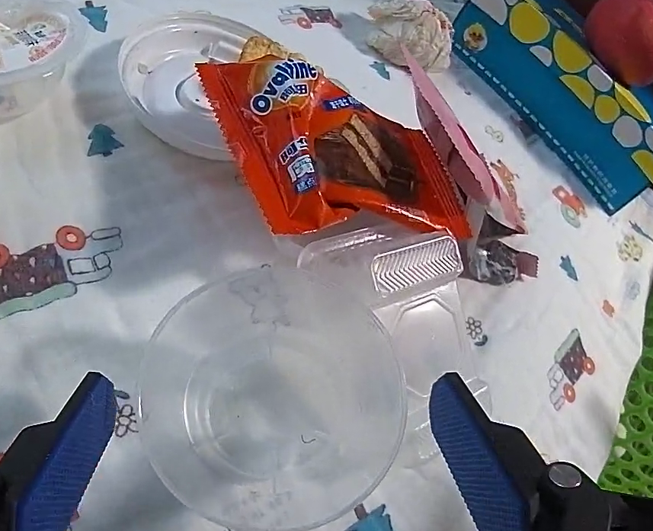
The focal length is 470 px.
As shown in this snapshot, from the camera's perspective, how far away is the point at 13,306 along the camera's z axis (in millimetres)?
131

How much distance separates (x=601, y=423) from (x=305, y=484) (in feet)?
0.616

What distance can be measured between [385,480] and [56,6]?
9.77 inches

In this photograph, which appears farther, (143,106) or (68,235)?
(143,106)

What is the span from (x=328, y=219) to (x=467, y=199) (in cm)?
7.3

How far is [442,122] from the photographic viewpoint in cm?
17.5

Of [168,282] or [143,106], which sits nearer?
[168,282]

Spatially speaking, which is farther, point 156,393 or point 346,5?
point 346,5

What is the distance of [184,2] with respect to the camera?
0.830 feet

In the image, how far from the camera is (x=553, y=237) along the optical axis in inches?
11.54

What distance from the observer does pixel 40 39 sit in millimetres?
148

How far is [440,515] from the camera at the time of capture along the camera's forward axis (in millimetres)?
161

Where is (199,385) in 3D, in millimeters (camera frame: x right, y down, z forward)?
(-42, 40, 148)

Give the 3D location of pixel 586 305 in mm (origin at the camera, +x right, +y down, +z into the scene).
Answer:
(170, 26, 273)

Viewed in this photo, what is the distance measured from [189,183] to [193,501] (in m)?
0.125

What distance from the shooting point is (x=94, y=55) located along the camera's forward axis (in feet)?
0.652

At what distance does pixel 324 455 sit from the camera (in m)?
0.149

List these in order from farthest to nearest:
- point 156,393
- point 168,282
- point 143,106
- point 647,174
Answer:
point 647,174, point 143,106, point 168,282, point 156,393

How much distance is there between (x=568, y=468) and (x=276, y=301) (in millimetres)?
107

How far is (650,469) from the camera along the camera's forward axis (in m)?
0.281

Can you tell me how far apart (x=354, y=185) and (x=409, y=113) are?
0.153m

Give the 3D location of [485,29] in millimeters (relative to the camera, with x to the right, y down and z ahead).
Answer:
(141, -199, 351)

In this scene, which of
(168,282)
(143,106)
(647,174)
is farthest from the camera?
(647,174)
